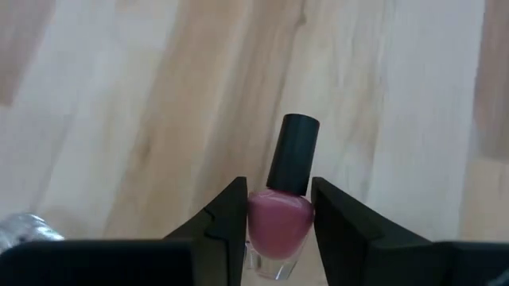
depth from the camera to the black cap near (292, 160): 95 mm
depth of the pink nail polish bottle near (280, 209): 90 mm
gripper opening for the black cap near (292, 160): 14 mm
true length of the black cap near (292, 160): 30 mm
